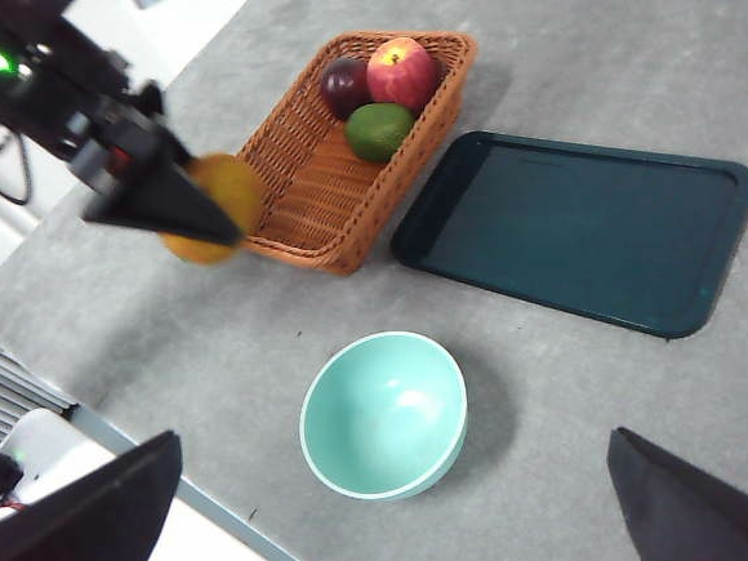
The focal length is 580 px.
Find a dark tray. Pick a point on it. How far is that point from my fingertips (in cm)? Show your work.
Where the fingertips would meet: pixel (399, 447), depth ≈ 12.3 cm
Dark tray: pixel (578, 227), depth ≈ 47.6 cm
Forward = object depth - fingertip depth = 47.6 - 12.3 = 35.3 cm
Right of the fingertips ≈ 14.9 cm
Down from the fingertips ≈ -9.6 cm
Straight-line distance = √(forward² + right² + down²) = √(35.3² + 14.9² + (-9.6)²) = 39.5 cm
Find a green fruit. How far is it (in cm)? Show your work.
Location: (378, 130)
Edges: (358, 157), (392, 103)
Apparent size = √((392 - 358)² + (157 - 103)²) = 64 px
Physical size ≈ 5.9 cm
Distance from the camera = focal length · physical size / apparent size = 580 · 5.9 / 64 = 53.5 cm
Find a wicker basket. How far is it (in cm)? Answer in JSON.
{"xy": [347, 155], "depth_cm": 61.6}
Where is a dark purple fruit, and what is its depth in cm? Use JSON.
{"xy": [347, 85], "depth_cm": 59.1}
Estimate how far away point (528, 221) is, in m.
0.497
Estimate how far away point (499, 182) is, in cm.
53.2
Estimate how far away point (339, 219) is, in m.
0.568
